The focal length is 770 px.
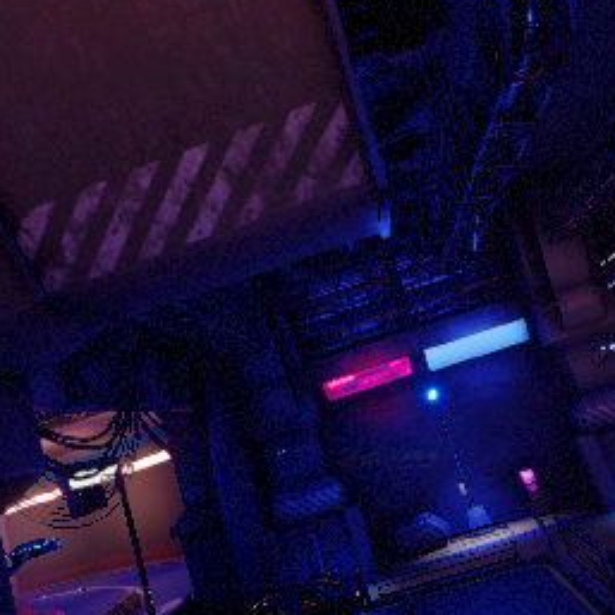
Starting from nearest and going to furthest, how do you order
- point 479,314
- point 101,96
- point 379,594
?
1. point 101,96
2. point 379,594
3. point 479,314

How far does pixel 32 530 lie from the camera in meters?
77.2

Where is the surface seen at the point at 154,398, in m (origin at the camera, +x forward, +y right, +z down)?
(27.27, -5.51, 3.10)

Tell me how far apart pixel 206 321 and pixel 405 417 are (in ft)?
51.5

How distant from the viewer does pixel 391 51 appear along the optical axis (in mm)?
13075

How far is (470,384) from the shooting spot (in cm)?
3490

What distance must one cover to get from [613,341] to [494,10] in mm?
19644

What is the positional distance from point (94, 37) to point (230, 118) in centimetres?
111

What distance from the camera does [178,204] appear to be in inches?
229

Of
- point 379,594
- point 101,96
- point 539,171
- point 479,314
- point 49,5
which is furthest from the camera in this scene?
point 479,314

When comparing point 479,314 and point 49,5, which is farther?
point 479,314

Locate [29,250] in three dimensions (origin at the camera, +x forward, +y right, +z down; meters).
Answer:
(5.85, -2.18, -0.47)

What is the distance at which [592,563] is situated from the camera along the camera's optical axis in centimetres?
2363

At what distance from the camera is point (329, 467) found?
35.0 metres

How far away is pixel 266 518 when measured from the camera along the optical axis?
33.6 meters

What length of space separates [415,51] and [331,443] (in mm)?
24373

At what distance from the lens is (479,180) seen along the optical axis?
18.0 m

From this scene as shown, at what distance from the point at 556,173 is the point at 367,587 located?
665 inches

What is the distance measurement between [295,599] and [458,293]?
15.5m

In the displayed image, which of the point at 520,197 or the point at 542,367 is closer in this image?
the point at 520,197

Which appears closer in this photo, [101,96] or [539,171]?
[101,96]

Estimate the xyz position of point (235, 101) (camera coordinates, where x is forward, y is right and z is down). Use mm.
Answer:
(5401, -532, -1506)

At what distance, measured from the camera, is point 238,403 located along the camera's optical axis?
3439cm
